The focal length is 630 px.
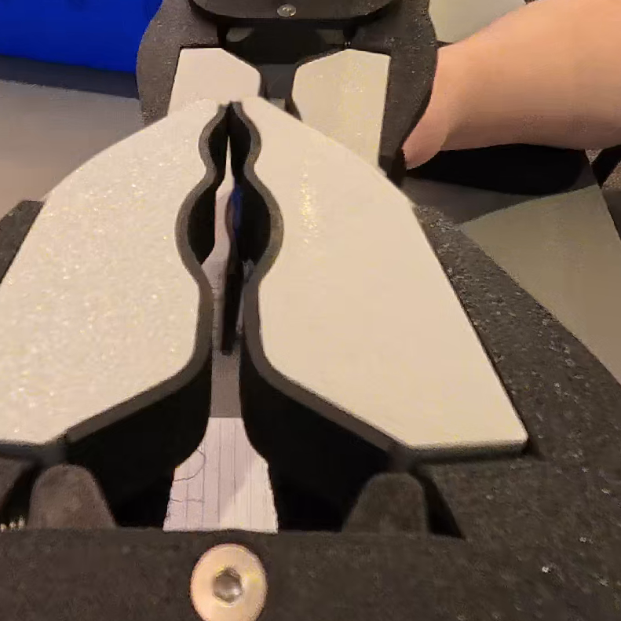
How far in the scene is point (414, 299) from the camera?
85 millimetres

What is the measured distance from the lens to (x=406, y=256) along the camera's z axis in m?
0.091

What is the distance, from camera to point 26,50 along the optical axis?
0.371 metres

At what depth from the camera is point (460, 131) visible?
1.126 ft

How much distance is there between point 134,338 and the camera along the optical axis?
0.249 ft

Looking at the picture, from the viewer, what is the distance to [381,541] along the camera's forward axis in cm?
6.0

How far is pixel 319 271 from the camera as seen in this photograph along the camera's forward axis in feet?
0.284
